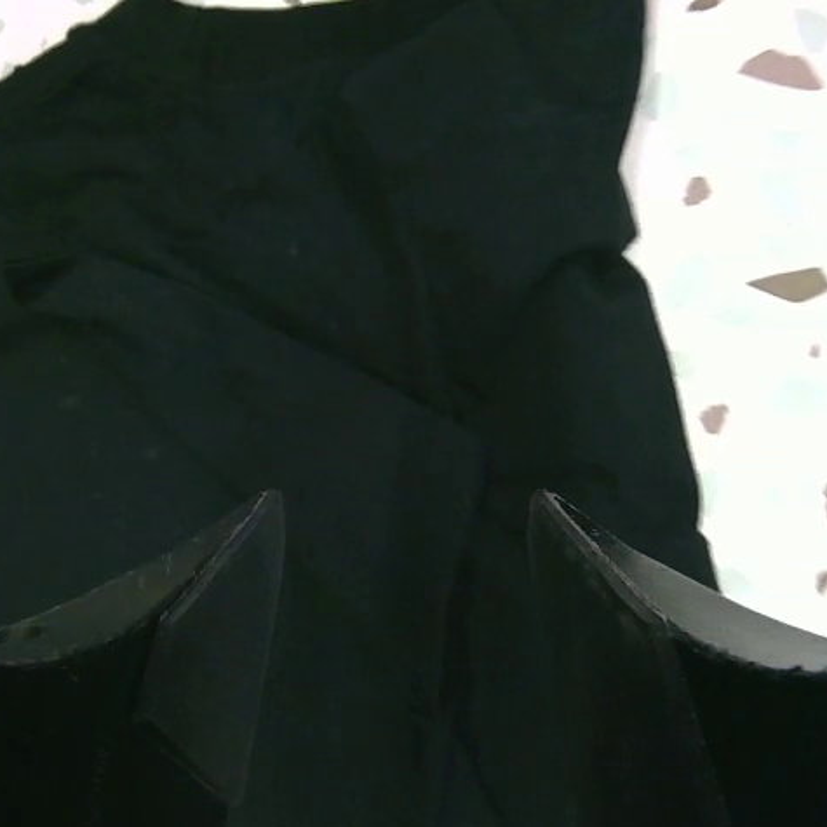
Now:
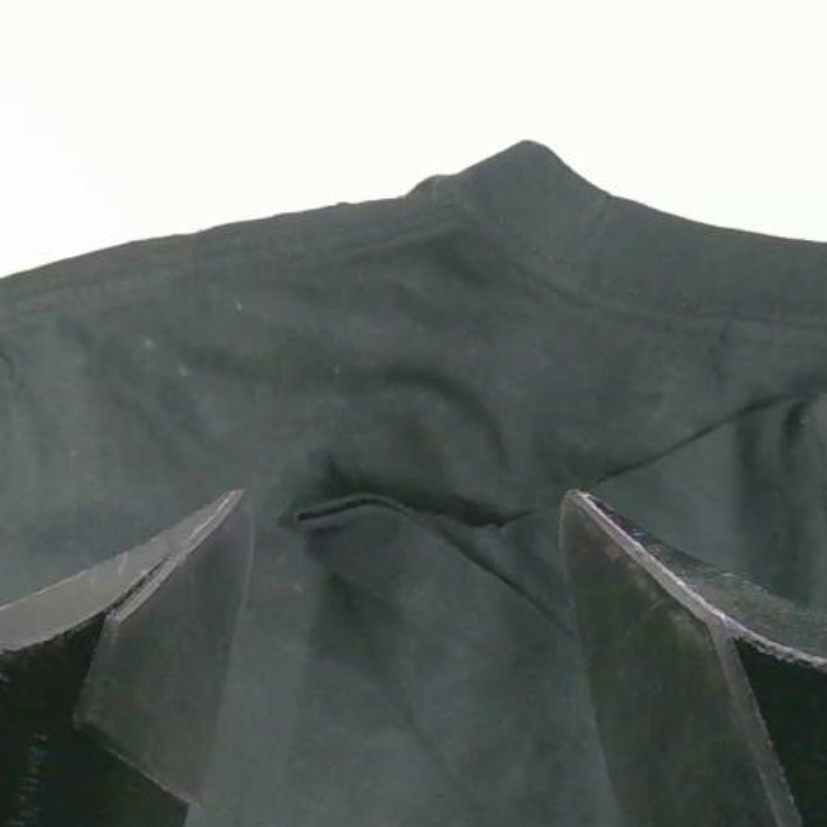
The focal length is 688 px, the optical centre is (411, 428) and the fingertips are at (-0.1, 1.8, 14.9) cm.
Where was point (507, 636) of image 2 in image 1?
[189, 319]
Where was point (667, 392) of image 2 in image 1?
[271, 130]
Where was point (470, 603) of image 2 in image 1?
[157, 305]
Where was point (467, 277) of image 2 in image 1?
[118, 96]
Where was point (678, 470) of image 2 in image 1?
[295, 179]
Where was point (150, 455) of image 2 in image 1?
out of view
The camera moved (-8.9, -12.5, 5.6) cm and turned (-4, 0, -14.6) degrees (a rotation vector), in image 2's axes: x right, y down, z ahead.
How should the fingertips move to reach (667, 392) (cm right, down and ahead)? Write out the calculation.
In image 1: (271, 130)
Lens distortion: small
Corrected for the turn = (271, 130) rotated by (4, 0, 14.6) degrees = (355, 45)
Disparity in y = 45 - 392 = -347 px
Pixels from centre = 45 - 428 = -383 px
Depth = (focal length * move down - pixels from centre * move ahead) / disparity = (688 * (-12.5) - (-383) * 5.6) / (-347) = (-8600 - (-2144.8)) / (-347) = -6455.2 / (-347) = 18.6 cm
Right of the camera = (x - centre x) * depth / focal length = (667 - 411) * 18.6 / 688 = 6.9 cm
Down from the camera = (y - centre y) * depth / focal length = (392 - 428) * 18.6 / 688 = -1.0 cm
Offset = (right, down, depth) - fingertips = (6.9, -1.0, 18.6) - (-0.1, 1.8, 14.9) = (7.0, -2.8, 3.7) cm
Between the fingers? no
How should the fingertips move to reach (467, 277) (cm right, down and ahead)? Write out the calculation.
In image 1: (118, 96)
Lens distortion: small
Corrected for the turn = (118, 96) rotated by (4, 0, 14.6) degrees = (209, -32)
Disparity in y = -32 - 277 = -309 px
Pixels from centre = -32 - 428 = -460 px
Depth = (focal length * move down - pixels from centre * move ahead) / disparity = (688 * (-12.5) - (-460) * 5.6) / (-309) = (-8600 - (-2576)) / (-309) = -6024 / (-309) = 19.5 cm
Right of the camera = (x - centre x) * depth / focal length = (467 - 411) * 19.5 / 688 = 1.6 cm
Down from the camera = (y - centre y) * depth / focal length = (277 - 428) * 19.5 / 688 = -4.3 cm
Offset = (right, down, depth) - fingertips = (1.6, -4.3, 19.5) - (-0.1, 1.8, 14.9) = (1.7, -6.1, 4.6) cm
Between the fingers? no
